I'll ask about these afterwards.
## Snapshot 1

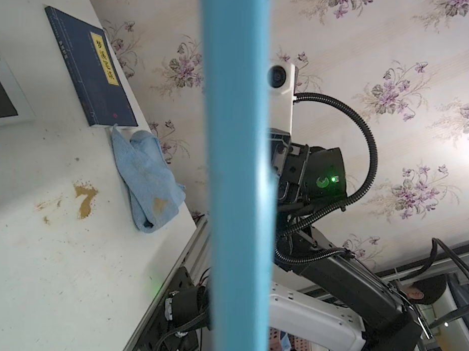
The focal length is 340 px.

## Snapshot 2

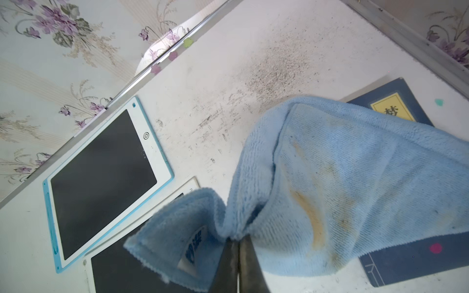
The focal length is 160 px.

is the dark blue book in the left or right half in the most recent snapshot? right
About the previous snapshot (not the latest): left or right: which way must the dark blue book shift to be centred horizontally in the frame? right
